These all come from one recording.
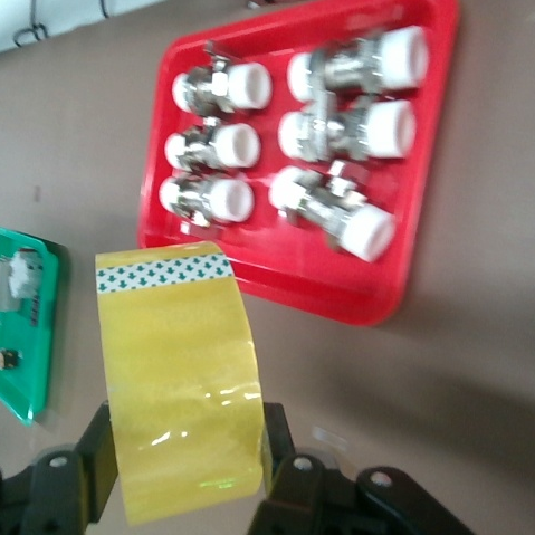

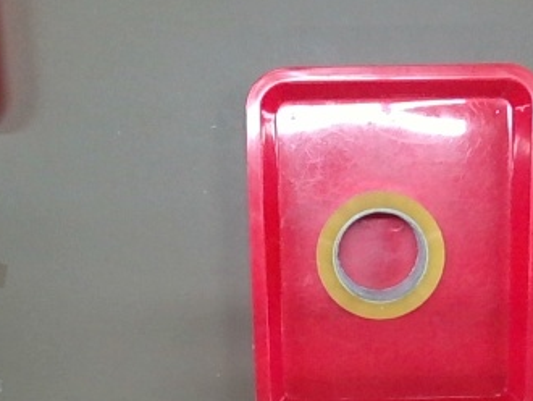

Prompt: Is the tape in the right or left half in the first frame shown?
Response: Left

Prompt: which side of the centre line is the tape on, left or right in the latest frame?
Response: Right

